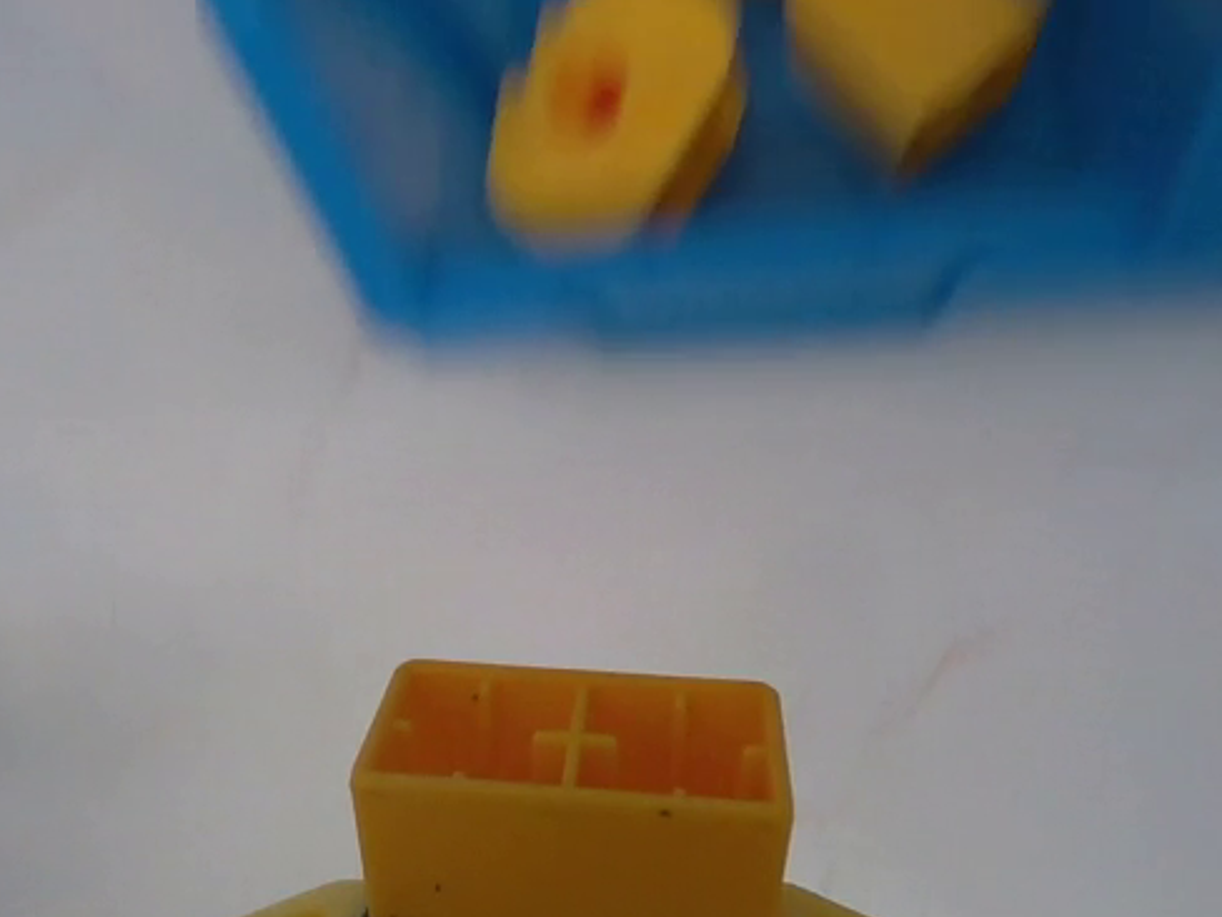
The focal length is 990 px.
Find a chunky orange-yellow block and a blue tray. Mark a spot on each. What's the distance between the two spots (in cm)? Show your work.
Chunky orange-yellow block: pixel (574, 833), depth ≈ 7.6 cm
Blue tray: pixel (1175, 136), depth ≈ 15.0 cm
Gap in the image plane ≈ 12.9 cm
Depth gap = 15.0 − 7.6 = 7.4 cm
Total distance = √(gap in the image plane² + depth gap²) = √(12.9² + 7.4²) = 14.9 cm
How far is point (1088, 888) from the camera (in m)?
0.215
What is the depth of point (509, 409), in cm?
24.7
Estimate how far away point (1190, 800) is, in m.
0.209
